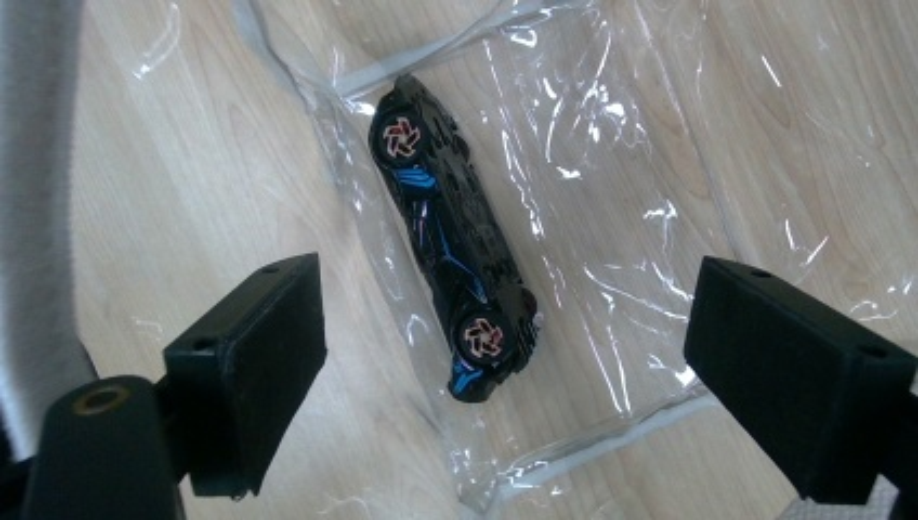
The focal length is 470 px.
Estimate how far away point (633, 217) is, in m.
0.270
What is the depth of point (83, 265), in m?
0.252
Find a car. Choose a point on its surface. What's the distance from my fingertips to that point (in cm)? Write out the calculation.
Where the fingertips would meet: at (495, 287), depth ≈ 11.2 cm
Car: at (486, 306), depth ≈ 19.9 cm
Ahead = object depth - fingertip depth = 19.9 - 11.2 = 8.7 cm
Right of the fingertips ≈ 0.3 cm
Down from the fingertips ≈ 1.3 cm
Total distance = √(ahead² + right² + down²) = √(8.7² + 0.3² + 1.3²) = 8.8 cm
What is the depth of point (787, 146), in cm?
27.6
